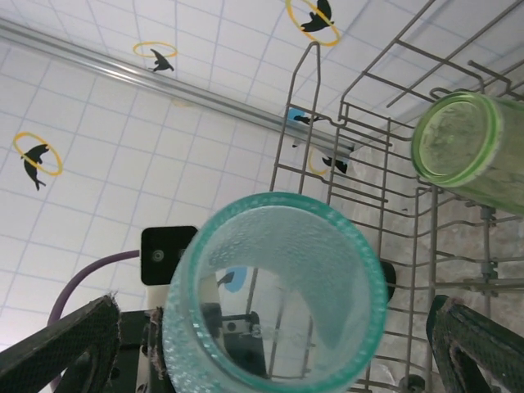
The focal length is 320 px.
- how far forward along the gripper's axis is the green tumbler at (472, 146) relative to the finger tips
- about 0.116 metres
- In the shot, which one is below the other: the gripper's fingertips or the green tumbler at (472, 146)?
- the gripper's fingertips
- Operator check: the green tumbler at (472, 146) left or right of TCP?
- right
